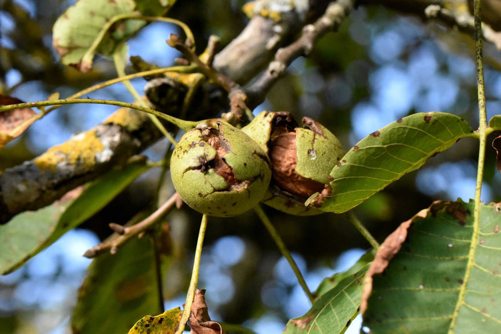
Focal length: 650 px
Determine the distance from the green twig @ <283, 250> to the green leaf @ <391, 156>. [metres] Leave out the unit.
0.094
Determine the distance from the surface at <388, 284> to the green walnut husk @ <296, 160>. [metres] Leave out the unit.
0.074
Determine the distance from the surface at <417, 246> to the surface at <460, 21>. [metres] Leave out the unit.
0.252
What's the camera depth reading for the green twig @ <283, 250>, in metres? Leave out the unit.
0.331
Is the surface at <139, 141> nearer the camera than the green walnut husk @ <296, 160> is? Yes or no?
no
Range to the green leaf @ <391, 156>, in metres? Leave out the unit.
0.261
